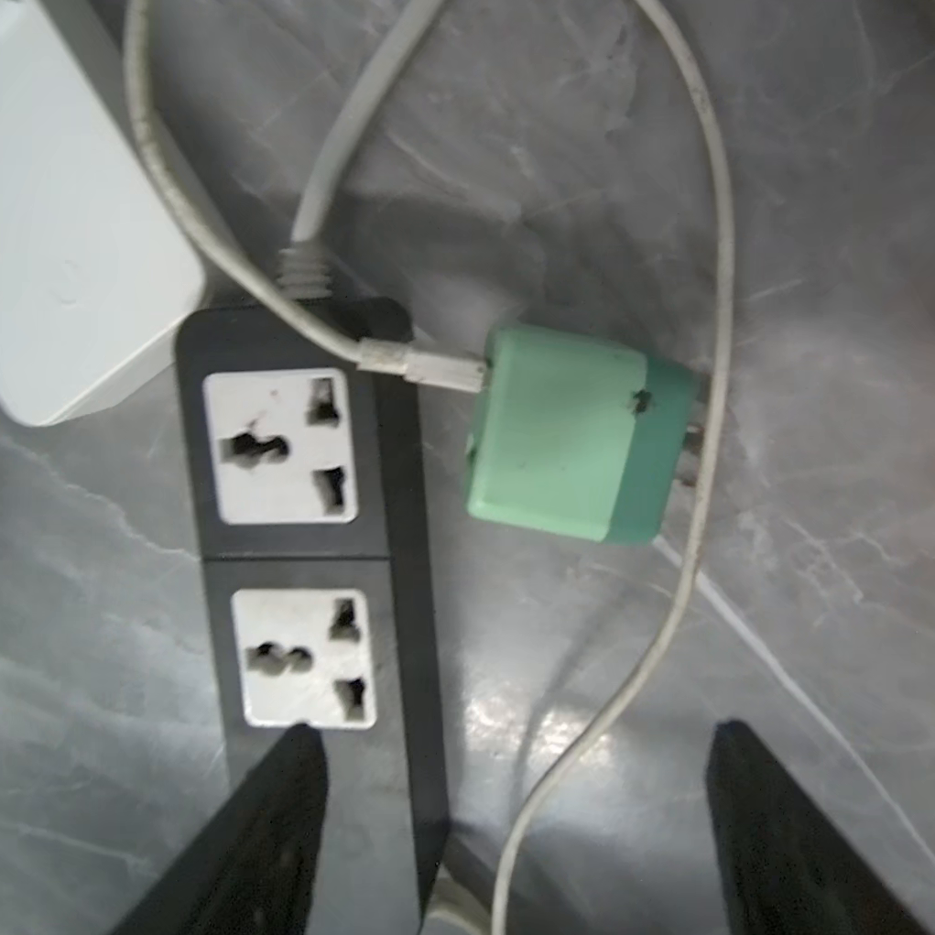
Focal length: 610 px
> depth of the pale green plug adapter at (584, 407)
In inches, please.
5.3
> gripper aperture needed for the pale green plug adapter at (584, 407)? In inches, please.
1.8
